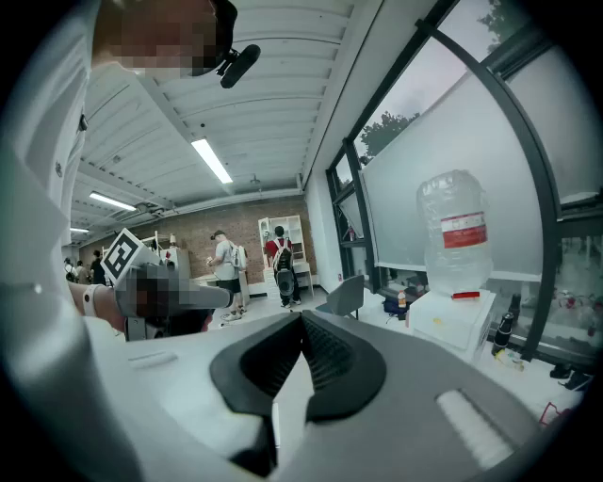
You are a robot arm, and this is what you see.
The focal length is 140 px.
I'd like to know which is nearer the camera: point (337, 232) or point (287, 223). point (337, 232)
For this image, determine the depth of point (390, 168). roughly 1.22 m
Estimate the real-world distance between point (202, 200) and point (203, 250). roughly 1.42 m
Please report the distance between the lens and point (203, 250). roughly 3.40 m
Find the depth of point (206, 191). roughly 3.12 m
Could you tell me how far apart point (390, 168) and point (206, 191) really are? roughly 3.85 m
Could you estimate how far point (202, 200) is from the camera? roughly 3.47 m
